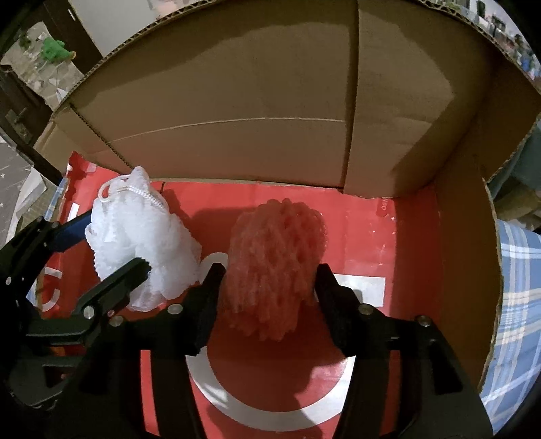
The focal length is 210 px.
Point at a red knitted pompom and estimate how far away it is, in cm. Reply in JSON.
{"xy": [279, 242], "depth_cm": 10.6}
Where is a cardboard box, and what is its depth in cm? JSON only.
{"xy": [365, 98], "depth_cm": 7.4}
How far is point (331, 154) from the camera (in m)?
0.115
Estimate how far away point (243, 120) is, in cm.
10.5
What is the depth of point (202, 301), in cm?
8.4
